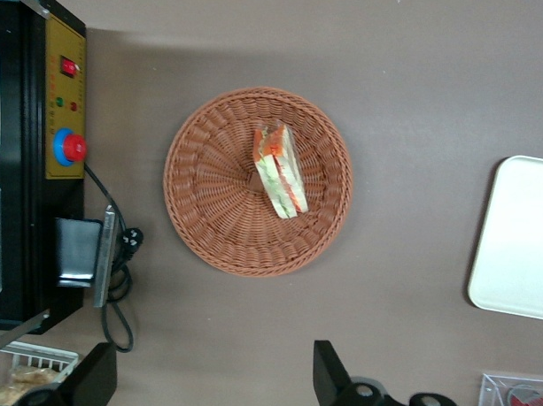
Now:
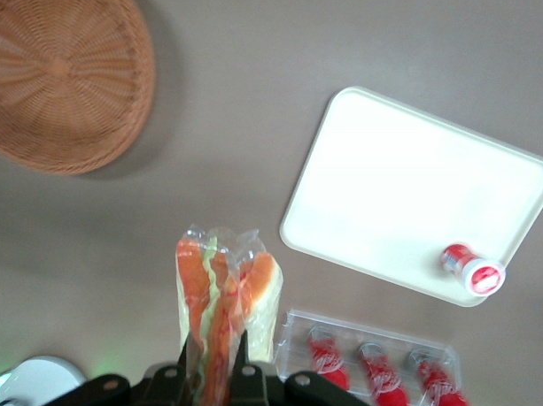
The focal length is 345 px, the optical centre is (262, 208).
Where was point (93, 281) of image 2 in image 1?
[288, 374]
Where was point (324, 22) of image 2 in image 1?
[479, 105]
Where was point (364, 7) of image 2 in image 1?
[512, 87]
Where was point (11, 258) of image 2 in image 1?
[208, 363]
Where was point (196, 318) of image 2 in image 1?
moved
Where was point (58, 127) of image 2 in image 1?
[255, 233]
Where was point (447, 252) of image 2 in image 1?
out of view
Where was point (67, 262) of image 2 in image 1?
[263, 358]
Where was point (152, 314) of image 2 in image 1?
hidden
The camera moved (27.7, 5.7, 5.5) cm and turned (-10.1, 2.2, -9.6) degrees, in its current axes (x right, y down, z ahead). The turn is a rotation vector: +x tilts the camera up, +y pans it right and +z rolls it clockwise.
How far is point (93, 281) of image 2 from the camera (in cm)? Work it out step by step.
Match in image 1: (288, 374)
Lens distortion: small
With the camera's turn undone = (288, 374) rotated by (10.1, -2.2, 9.6) degrees = (252, 305)
Shift in x = 252 - 93 = 159 px
Pixels from centre = 252 - 262 = -10 px
Depth = (focal length * move right - pixels from centre * move ahead) / shift = (345 * 27.7 - (-10) * 5.5) / 159 = (9556.5 - (-55)) / 159 = 9611.5 / 159 = 60.4 cm
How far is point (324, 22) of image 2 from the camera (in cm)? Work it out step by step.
Match in image 1: (479, 105)
Lens distortion: small
With the camera's turn undone = (479, 105) rotated by (10.1, -2.2, 9.6) degrees = (493, 78)
Shift in x = 493 - 324 = 169 px
Pixels from centre = 493 - 262 = 231 px
Depth = (focal length * move right - pixels from centre * move ahead) / shift = (345 * 27.7 - 231 * 5.5) / 169 = (9556.5 - 1270.5) / 169 = 8286 / 169 = 49.0 cm
